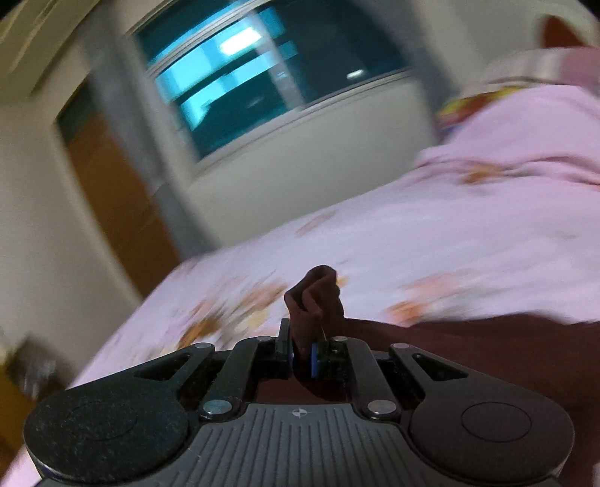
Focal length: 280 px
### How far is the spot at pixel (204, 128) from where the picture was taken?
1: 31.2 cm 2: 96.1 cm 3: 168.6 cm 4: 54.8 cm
3

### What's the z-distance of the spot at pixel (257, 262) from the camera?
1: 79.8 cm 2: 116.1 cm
1

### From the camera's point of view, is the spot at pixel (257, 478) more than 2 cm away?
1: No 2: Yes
2

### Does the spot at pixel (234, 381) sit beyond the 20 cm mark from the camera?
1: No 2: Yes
1

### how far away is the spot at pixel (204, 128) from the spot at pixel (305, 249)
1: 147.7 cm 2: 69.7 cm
1

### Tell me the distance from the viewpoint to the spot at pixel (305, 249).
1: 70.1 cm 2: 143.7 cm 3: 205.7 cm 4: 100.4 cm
1

